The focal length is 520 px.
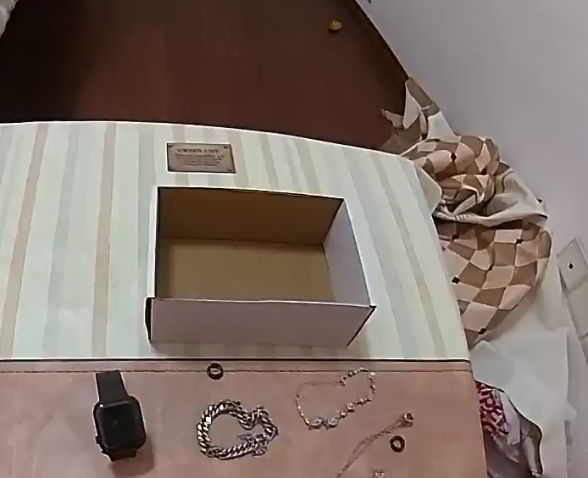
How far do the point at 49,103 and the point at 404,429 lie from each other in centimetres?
126.4

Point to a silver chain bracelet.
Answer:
(235, 430)

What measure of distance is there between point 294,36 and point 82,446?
1713mm

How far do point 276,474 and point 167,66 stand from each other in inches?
54.32

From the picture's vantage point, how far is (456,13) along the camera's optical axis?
1322 mm

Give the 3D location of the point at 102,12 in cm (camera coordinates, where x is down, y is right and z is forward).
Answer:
(-86.7, -62.0, 169.7)

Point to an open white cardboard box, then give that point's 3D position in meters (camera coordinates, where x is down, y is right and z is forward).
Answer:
(253, 319), at (0.063, -0.032, 0.408)

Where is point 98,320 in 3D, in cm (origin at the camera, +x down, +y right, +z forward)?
(6.8, -16.9, 42.4)

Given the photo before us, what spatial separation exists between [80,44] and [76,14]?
9.70 inches

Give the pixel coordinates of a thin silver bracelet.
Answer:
(334, 398)

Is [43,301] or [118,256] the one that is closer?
[43,301]

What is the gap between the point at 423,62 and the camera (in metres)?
1.532

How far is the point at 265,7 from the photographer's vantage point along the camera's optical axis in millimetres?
1935

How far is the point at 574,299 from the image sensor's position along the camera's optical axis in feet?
3.024

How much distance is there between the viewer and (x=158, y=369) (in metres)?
0.409

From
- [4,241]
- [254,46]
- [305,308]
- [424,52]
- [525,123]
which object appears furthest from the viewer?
[254,46]

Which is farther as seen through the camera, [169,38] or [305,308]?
[169,38]

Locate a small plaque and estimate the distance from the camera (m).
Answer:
[202, 156], 0.589 m

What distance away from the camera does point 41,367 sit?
1.255ft

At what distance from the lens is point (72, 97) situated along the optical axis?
4.349 feet

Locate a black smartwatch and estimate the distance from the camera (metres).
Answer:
[119,424], 0.328 metres

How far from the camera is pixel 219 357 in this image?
43.0cm
